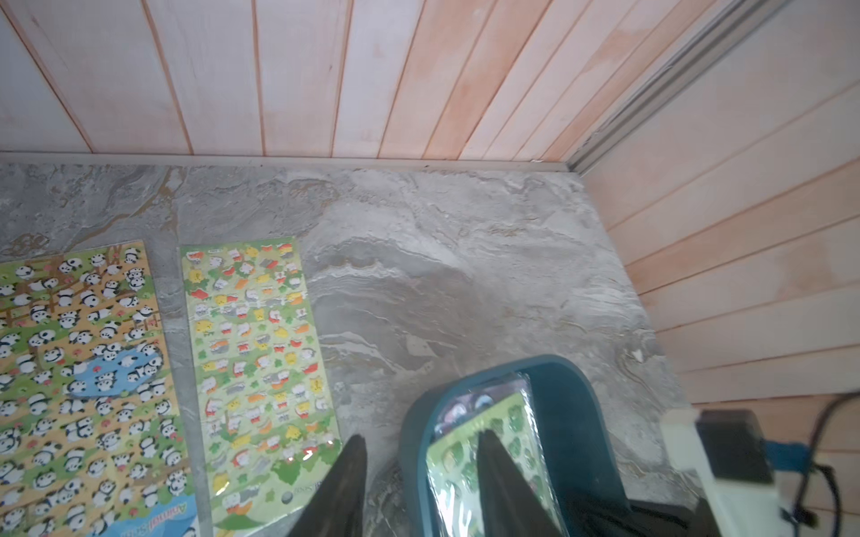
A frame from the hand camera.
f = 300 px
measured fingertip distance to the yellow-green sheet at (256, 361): 21.2 centimeters
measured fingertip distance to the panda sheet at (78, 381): 26.4 centimeters
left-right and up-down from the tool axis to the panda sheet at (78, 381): left: 23.8 centimeters / down: 6.7 centimeters
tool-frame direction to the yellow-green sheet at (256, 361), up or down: down
